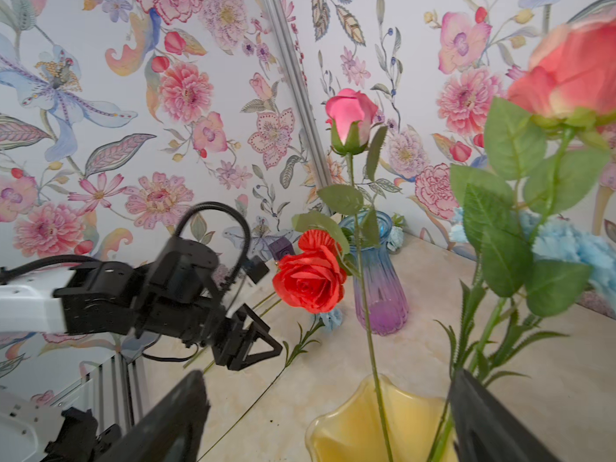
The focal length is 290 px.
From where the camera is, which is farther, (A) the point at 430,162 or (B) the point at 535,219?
(A) the point at 430,162

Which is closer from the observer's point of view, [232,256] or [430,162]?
[430,162]

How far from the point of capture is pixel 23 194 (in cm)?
63.1

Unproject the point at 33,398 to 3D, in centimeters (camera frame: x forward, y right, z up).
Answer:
(74.8, -64.7, -37.1)

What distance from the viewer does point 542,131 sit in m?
0.191

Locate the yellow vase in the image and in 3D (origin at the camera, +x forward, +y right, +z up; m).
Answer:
(352, 441), at (0.274, 0.042, -0.182)

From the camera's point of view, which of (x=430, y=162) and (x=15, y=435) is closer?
(x=15, y=435)

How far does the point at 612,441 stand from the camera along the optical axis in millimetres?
352

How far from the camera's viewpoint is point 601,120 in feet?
0.547

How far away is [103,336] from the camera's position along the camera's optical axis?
2.601 feet

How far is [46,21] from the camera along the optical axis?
578 mm

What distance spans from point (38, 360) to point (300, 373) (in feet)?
2.051

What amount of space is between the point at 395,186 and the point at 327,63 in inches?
13.49

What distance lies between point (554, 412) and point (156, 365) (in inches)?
31.37

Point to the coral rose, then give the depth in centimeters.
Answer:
(599,63), 15.3 centimeters

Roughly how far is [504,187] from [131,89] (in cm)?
76.2

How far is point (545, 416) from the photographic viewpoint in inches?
15.52

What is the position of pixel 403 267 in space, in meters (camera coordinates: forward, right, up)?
(0.707, 0.237, -0.082)

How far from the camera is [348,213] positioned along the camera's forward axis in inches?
11.19
